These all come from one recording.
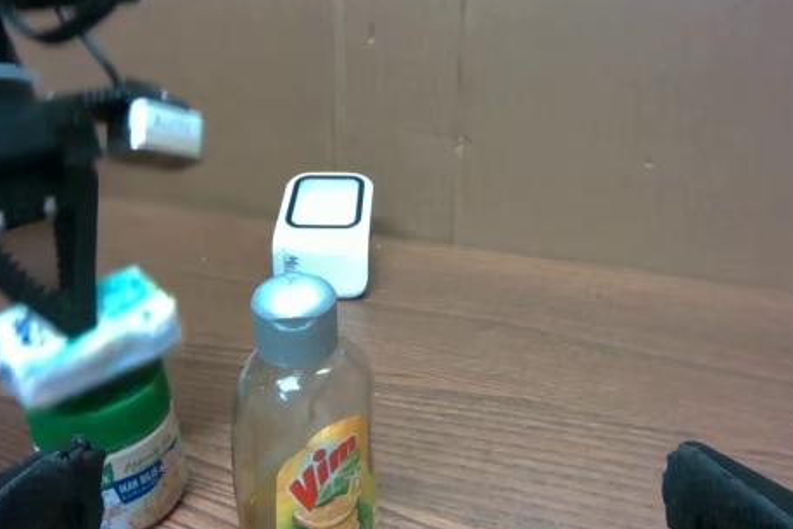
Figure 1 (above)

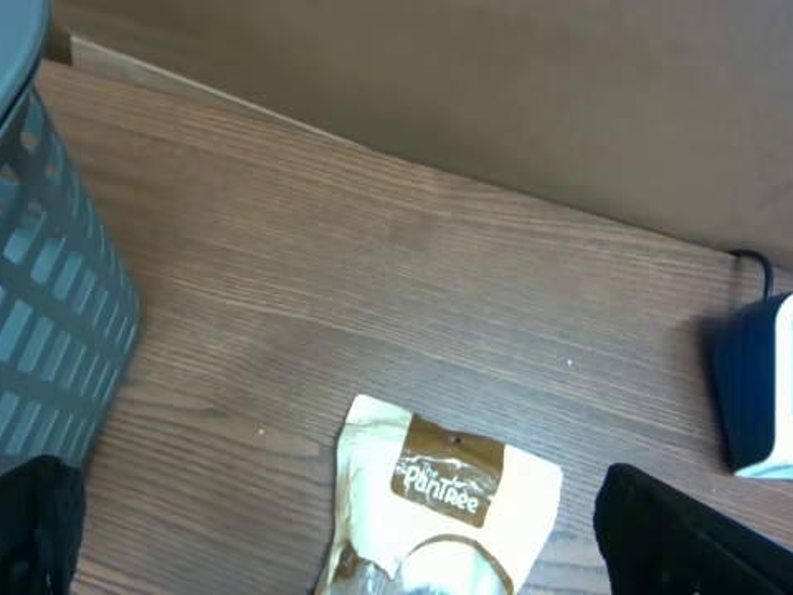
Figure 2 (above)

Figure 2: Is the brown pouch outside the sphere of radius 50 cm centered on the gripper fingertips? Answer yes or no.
no

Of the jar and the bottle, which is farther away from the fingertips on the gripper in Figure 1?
the jar

